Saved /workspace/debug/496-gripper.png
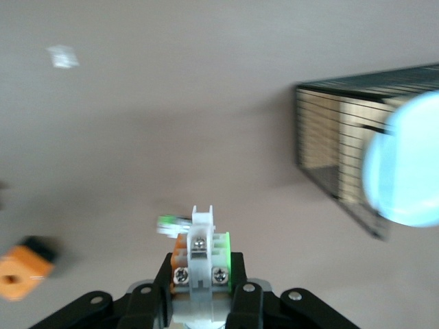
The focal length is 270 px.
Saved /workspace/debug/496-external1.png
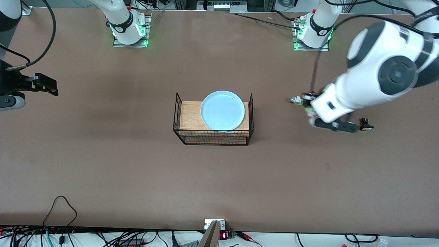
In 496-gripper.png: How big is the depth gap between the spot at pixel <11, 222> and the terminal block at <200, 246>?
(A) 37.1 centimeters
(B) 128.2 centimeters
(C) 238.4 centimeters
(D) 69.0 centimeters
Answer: (A)
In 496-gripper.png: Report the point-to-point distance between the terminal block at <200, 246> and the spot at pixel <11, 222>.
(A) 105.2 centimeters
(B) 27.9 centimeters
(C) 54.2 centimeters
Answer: (C)
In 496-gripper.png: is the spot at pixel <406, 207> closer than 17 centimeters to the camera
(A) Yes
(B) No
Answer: (B)
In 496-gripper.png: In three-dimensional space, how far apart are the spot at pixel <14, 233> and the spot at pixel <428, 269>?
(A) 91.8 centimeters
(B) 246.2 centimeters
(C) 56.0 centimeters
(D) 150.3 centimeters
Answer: (A)
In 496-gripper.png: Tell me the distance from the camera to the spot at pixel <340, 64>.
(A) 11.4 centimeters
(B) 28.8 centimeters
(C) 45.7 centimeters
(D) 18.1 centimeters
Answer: (C)
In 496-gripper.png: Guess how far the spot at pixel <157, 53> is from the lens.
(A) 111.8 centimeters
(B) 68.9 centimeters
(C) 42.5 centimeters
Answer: (C)
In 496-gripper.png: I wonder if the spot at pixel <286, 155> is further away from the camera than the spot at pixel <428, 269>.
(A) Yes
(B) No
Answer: (B)
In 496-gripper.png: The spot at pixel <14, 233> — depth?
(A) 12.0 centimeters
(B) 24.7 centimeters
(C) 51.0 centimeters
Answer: (C)
